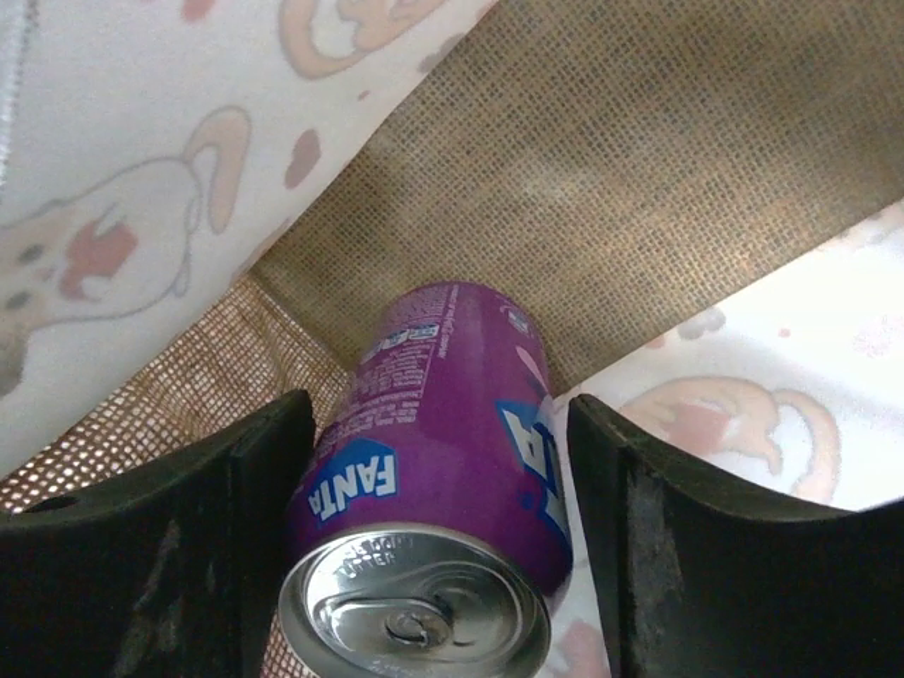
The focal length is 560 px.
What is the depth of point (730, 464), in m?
0.141
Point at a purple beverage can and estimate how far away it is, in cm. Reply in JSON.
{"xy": [431, 543], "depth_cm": 9.7}
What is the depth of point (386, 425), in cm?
11.4
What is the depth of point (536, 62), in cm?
16.2
